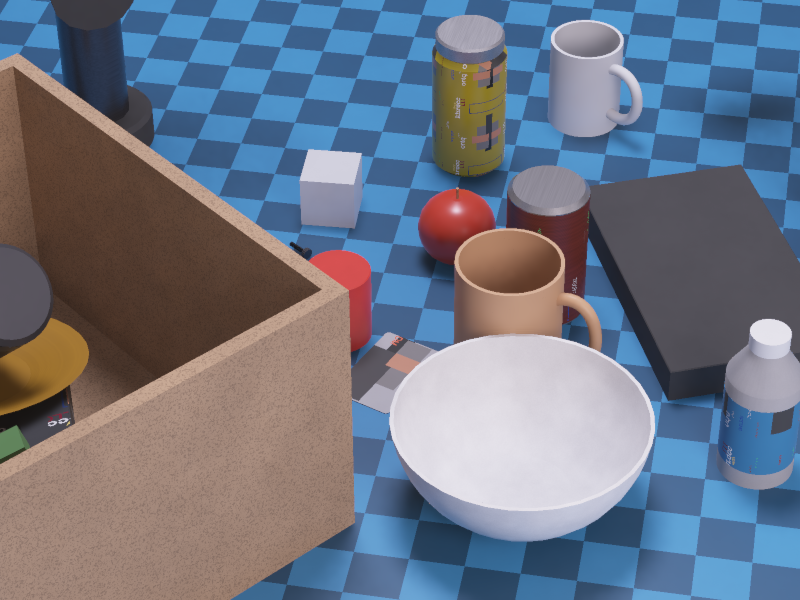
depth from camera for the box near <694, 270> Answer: approximately 6.1 feet
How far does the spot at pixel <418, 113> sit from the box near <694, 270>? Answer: approximately 1.2 feet
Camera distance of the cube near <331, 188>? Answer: approximately 6.4 feet
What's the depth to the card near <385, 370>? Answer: approximately 6.0 feet
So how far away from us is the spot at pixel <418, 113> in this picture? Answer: approximately 6.9 feet
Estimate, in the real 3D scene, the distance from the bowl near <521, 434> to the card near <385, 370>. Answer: approximately 0.4 feet
